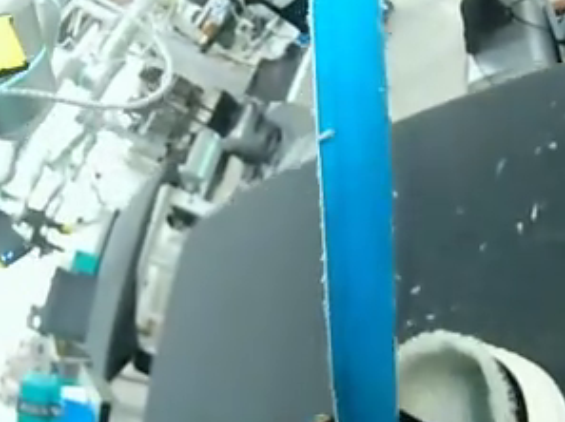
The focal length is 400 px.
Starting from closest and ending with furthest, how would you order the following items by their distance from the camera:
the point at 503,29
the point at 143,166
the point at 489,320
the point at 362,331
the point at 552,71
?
the point at 362,331 → the point at 489,320 → the point at 552,71 → the point at 503,29 → the point at 143,166

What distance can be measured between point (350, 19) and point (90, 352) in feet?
5.520

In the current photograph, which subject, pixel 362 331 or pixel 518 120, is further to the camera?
pixel 518 120

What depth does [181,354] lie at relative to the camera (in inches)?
18.37

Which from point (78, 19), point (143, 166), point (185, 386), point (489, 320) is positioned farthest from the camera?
point (143, 166)

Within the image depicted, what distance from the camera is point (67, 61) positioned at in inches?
47.84

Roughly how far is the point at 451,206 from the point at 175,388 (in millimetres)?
396

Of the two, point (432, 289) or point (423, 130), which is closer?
point (432, 289)

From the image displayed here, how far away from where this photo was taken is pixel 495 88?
218 millimetres

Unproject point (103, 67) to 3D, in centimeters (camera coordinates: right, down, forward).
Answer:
(-82.7, -65.6, 160.2)

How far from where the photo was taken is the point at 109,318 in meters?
1.170

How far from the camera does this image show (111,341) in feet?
3.479

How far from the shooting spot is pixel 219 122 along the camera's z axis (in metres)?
2.452

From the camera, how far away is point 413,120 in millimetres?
271

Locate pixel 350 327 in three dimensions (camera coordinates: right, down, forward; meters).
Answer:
(0.013, 0.023, 0.076)

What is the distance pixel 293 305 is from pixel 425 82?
1.527m

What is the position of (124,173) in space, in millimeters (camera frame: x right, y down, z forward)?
(-1839, -472, 4397)

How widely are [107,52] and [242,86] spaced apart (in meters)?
0.810

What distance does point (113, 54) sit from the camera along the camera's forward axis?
163.0cm

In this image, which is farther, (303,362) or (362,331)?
(303,362)

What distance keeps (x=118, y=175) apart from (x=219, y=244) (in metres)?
4.341

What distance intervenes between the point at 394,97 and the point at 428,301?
1.665 meters

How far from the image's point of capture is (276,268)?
0.343m
